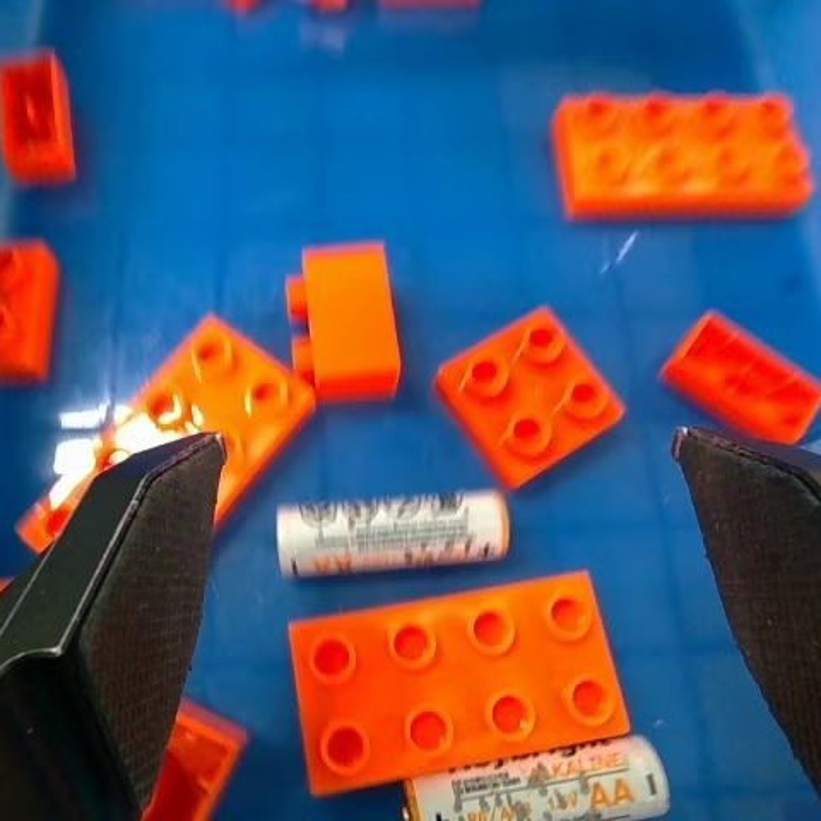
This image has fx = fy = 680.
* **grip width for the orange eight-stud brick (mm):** 29
